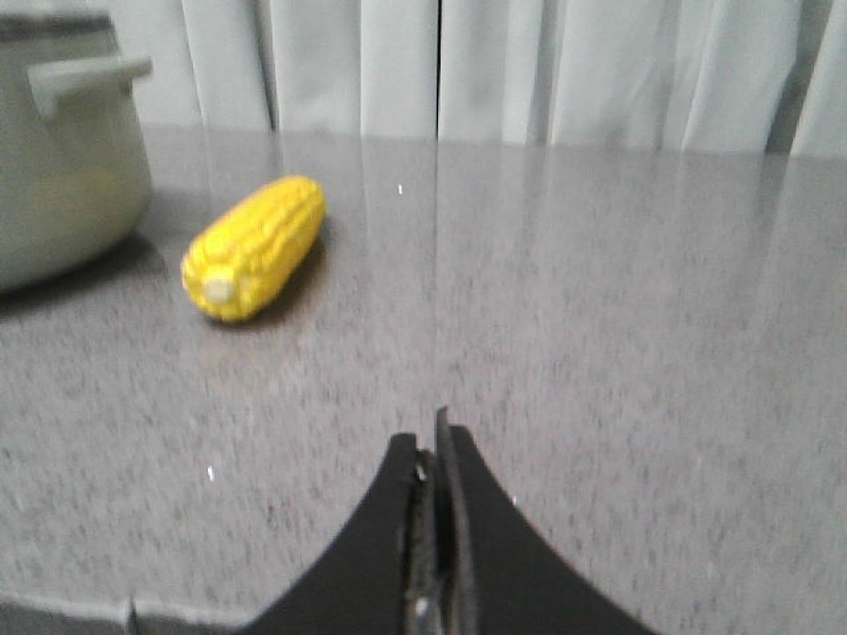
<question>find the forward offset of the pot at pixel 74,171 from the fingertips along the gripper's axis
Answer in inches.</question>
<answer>10.5 in.</answer>
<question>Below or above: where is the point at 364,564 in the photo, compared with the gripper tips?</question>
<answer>Below.</answer>
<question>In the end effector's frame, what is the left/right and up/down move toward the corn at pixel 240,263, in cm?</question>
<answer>9.6 cm to the left and 2.7 cm down.</answer>
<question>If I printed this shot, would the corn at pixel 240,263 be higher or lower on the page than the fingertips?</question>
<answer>Higher.</answer>
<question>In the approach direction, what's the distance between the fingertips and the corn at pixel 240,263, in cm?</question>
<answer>21.9 cm.</answer>
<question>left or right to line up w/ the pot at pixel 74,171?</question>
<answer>Left.</answer>
